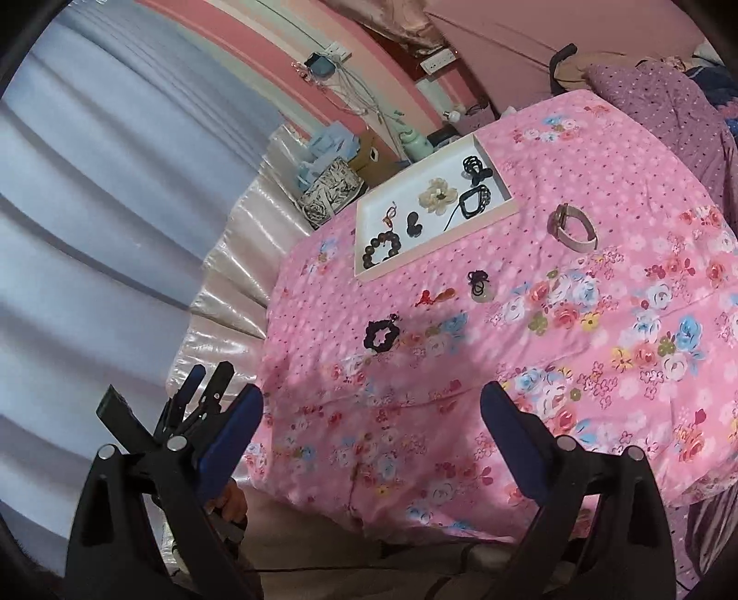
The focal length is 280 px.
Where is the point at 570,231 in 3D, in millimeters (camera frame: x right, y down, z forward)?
(282, -100, 319)

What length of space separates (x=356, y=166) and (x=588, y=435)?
108.9 centimetres

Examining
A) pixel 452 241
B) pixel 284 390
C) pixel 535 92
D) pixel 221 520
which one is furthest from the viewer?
pixel 535 92

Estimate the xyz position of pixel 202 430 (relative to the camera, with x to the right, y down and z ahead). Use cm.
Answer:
(-5.4, 4.1, 7.4)

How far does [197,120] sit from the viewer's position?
1.990ft

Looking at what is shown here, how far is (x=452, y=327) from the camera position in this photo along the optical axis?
15.59 inches

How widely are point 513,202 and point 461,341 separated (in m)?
0.23

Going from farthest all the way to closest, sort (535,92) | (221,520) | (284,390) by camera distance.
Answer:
1. (535,92)
2. (284,390)
3. (221,520)

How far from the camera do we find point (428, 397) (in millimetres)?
370

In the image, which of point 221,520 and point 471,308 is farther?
point 471,308

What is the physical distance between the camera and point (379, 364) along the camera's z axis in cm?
45.8

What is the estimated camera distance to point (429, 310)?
17.25 inches

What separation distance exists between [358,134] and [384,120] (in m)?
0.14

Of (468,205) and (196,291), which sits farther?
(196,291)

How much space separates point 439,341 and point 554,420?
0.20 meters

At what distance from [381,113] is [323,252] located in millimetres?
799

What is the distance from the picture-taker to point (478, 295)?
389 millimetres

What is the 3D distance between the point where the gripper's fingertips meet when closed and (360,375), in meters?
0.36

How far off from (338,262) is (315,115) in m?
0.86

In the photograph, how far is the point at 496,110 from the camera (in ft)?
2.80

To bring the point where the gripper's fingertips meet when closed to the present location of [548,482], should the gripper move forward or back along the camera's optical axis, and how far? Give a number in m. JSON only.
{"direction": "back", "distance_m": 0.073}

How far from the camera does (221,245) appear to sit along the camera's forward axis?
0.72m

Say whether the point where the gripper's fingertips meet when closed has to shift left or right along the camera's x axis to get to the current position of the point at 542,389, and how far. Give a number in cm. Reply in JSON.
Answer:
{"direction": "right", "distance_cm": 19.8}

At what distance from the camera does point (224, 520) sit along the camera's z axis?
21.4cm

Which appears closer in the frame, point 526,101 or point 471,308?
point 471,308

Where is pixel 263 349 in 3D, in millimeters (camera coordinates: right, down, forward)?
(-299, 130, 746)

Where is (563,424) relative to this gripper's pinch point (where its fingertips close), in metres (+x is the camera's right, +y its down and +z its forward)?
(0.211, 0.097, 0.108)
